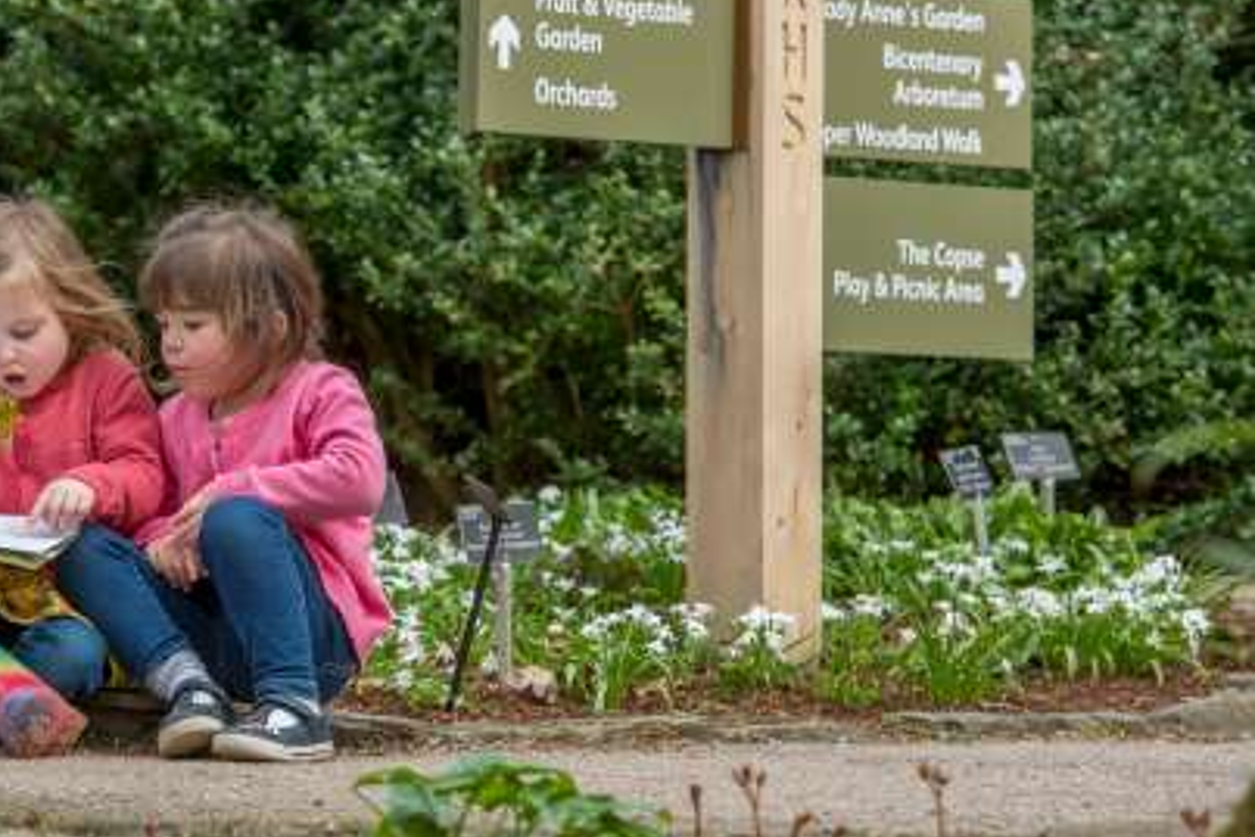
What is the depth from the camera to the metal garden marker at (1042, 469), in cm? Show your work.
Opposite edges: (1046, 431), (1046, 512)
Actual span parallel to the image plane: about 19.8 cm
Apparent span = 512 - 431 = 81 px
Focal length: about 5090 px
Distance = focal length * actual span / apparent span = 5090 * 19.8 / 81 = 1244.2 cm
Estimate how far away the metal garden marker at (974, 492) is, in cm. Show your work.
Opposite edges: (943, 449), (988, 553)
Actual span parallel to the image plane: about 26.4 cm
Apparent span = sqrt((988 - 943)^2 + (553 - 449)^2) = 113 px
Distance = focal length * actual span / apparent span = 5090 * 26.4 / 113 = 1189.2 cm
